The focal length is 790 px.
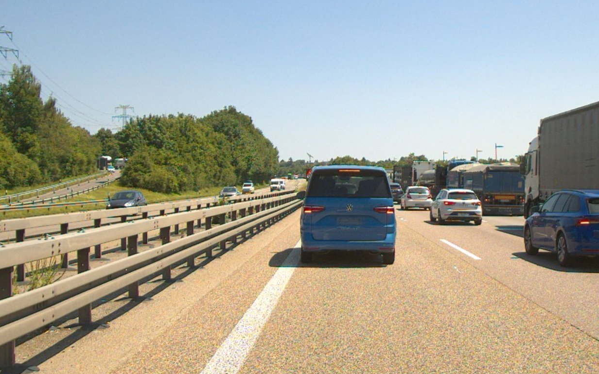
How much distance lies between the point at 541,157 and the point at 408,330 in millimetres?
22301

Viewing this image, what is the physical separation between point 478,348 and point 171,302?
15.3 ft

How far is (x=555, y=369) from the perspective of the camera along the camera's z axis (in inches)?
257

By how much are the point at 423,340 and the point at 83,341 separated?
3.41m

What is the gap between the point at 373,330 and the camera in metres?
8.48

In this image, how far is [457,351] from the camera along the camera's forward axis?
7.26 meters

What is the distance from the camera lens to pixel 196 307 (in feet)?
33.2

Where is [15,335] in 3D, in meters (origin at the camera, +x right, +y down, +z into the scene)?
(-2.07, 1.04, 5.92)

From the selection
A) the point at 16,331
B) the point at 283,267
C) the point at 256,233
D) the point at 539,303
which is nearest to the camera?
the point at 16,331

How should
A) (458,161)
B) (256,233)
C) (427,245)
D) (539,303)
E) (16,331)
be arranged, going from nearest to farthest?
1. (16,331)
2. (539,303)
3. (427,245)
4. (256,233)
5. (458,161)

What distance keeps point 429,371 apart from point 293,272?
7.75 metres

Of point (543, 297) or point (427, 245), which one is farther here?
point (427, 245)

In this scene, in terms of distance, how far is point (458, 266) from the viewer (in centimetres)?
1517

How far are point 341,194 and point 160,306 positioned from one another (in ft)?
17.3

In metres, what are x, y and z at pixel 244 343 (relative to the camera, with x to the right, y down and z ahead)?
(-0.54, 1.48, 7.86)

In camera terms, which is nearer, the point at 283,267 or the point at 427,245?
the point at 283,267

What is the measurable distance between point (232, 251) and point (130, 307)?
8485 mm

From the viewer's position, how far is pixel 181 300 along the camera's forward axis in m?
10.8

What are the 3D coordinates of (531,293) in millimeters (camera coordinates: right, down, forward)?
(3424, 1497, 11385)

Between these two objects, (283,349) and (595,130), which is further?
(595,130)

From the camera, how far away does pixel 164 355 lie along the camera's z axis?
7.30 m

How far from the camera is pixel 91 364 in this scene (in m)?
7.06

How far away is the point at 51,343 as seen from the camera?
7983 millimetres
